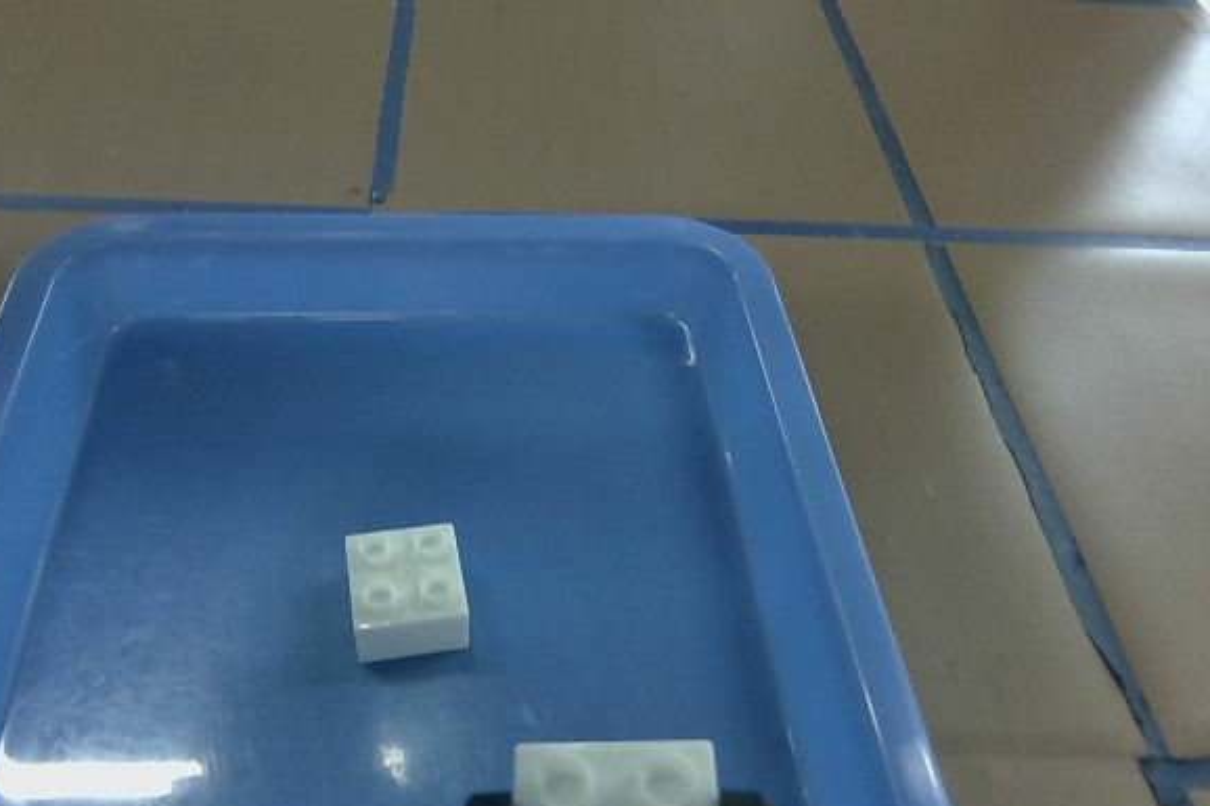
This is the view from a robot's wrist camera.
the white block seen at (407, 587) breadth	32mm.
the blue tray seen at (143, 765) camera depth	258mm.
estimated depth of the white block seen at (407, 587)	273mm.
